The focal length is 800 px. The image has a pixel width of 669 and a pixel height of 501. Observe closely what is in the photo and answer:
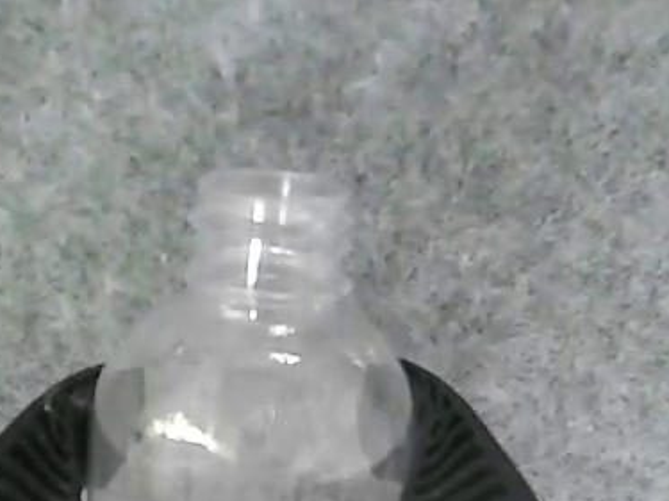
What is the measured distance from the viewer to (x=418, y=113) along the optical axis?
0.448 ft

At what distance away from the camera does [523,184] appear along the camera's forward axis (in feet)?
0.472

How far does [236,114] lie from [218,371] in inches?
1.63

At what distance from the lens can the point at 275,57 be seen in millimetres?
129

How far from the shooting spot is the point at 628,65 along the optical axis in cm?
14.2

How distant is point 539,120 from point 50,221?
8.4 centimetres

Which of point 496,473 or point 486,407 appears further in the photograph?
point 486,407

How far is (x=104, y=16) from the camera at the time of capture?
0.401 ft

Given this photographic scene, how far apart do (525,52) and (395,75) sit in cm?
2.3

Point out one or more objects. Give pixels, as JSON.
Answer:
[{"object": "clear bottle", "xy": [245, 448]}]

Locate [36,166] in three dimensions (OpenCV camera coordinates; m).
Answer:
(-0.047, -0.013, 0.126)

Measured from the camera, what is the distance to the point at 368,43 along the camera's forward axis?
131 mm

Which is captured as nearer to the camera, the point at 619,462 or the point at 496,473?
the point at 496,473

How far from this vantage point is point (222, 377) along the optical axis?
12.4 cm

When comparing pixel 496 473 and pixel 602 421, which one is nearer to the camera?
pixel 496 473

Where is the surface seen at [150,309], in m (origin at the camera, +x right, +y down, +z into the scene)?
(-0.031, 0.010, 0.133)

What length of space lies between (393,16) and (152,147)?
0.044 metres

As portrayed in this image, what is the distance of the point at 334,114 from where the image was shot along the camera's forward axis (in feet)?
0.438
